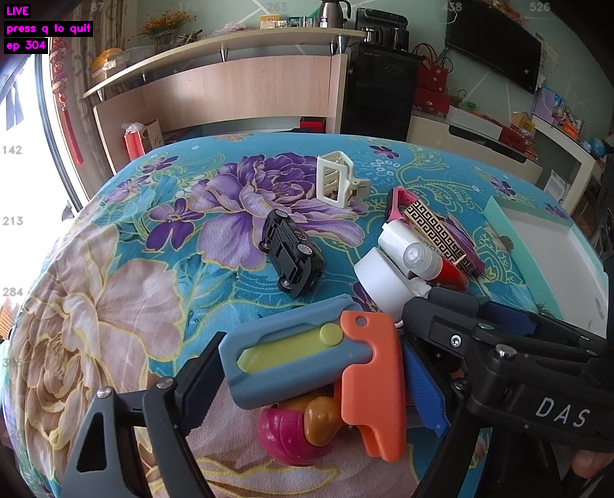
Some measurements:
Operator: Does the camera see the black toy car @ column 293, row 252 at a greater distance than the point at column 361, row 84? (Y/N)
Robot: N
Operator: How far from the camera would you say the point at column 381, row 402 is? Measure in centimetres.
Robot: 7.8
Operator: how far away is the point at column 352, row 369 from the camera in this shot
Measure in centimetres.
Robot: 8.8
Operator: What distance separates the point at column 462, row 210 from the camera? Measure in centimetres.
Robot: 24.8
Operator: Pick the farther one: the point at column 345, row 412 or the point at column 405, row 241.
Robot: point at column 405, row 241
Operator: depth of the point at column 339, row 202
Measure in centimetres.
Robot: 22.5
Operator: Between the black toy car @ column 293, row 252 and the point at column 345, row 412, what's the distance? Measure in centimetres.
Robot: 10.1
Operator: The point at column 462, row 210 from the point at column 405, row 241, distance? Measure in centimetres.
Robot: 16.3
